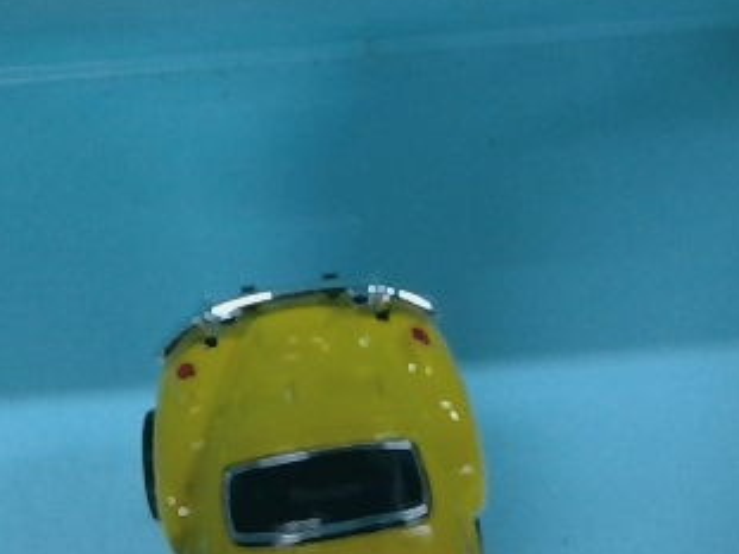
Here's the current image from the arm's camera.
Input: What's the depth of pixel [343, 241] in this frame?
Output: 20.4 cm, roughly.
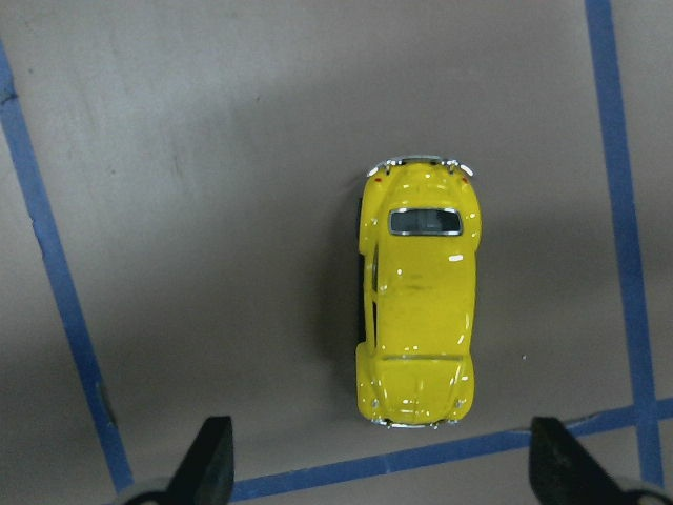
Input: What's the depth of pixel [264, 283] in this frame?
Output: 21.2 cm, roughly.
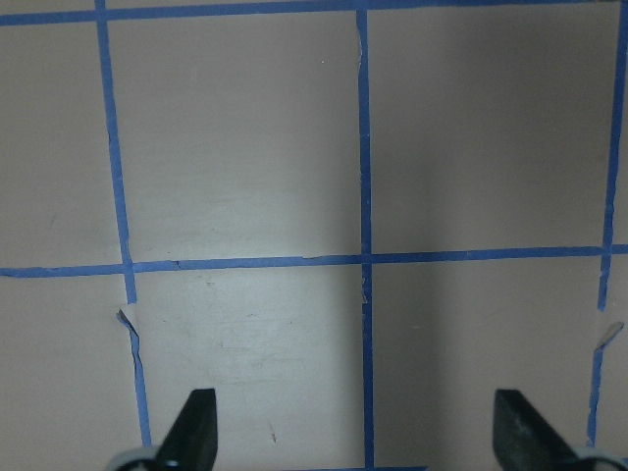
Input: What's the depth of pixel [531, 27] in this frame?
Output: 42.3 cm, roughly.
